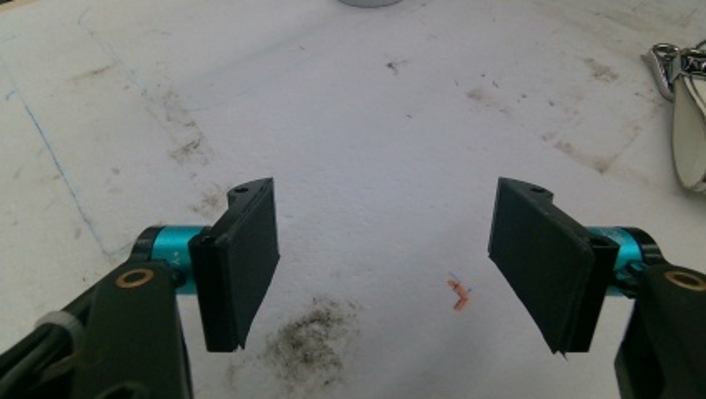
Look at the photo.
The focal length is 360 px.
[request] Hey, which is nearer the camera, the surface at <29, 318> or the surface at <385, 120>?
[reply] The surface at <29, 318>
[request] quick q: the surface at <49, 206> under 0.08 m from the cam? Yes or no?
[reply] No
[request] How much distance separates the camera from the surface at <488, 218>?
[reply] 0.145 m
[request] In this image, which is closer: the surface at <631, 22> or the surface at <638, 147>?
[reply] The surface at <638, 147>
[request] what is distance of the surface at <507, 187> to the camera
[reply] 0.097 m
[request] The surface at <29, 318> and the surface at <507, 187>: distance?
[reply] 0.162 m
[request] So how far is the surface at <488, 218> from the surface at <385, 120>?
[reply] 0.071 m
